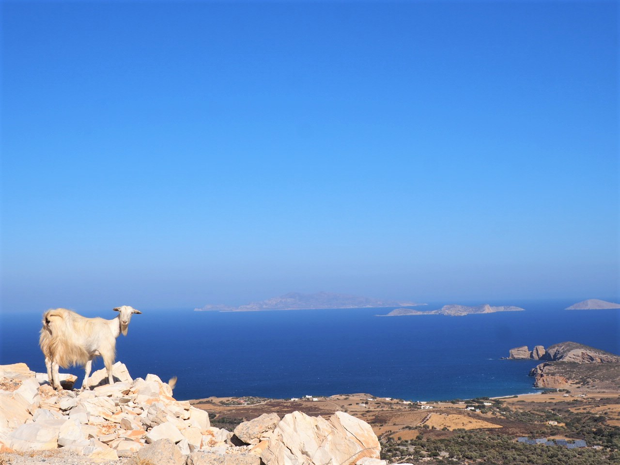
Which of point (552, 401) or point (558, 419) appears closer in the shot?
point (558, 419)

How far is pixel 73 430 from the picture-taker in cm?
998

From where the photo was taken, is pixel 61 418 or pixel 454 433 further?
pixel 454 433

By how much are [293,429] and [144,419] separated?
12.3ft

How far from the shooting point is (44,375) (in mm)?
14656

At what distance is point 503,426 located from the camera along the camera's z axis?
126ft

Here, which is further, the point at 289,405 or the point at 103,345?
the point at 289,405

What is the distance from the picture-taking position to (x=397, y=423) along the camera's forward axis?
38812 mm

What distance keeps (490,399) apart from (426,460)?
43.1m

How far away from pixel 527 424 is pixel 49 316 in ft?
124

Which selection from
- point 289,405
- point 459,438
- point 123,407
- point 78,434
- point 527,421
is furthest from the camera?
point 289,405

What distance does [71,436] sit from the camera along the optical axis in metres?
9.86

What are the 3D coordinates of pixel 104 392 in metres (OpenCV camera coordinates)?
(-5.08, 3.94, 12.91)

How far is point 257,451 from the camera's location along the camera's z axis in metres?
10.4

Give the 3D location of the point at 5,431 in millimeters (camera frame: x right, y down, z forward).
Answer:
(-5725, 3733, 9820)

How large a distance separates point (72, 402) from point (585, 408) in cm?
5347

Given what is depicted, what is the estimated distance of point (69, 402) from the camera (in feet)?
38.0

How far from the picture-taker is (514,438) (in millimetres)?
33938

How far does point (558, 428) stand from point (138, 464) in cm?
3843

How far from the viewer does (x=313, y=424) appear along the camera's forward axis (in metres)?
10.5

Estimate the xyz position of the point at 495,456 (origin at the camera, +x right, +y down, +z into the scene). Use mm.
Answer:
(9661, 11651, 27203)

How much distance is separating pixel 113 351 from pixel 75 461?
5.37 meters

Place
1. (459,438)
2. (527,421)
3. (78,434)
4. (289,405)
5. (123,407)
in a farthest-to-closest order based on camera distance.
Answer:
(289,405) > (527,421) > (459,438) > (123,407) > (78,434)
